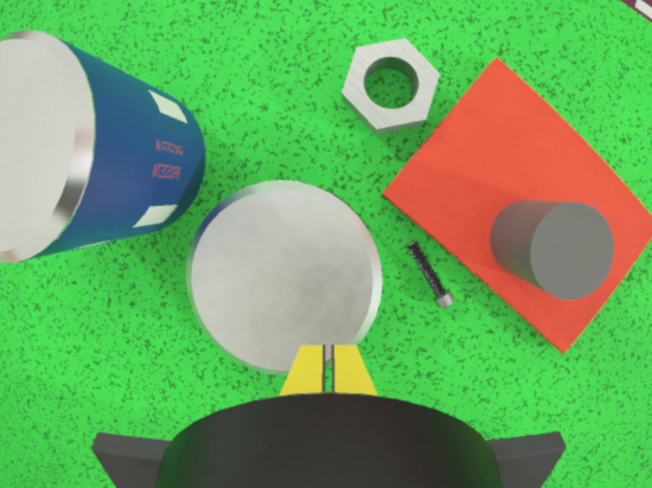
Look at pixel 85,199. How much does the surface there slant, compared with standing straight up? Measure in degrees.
About 1°.
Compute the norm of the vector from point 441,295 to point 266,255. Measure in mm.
About 86 millimetres.
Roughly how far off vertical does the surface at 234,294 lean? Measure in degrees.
About 90°.
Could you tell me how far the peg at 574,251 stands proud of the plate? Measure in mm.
About 51 millimetres.
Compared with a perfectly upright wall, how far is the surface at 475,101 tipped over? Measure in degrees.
About 90°.
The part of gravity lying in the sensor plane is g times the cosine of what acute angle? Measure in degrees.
About 83°.
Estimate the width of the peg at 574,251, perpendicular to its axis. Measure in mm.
About 37 millimetres.
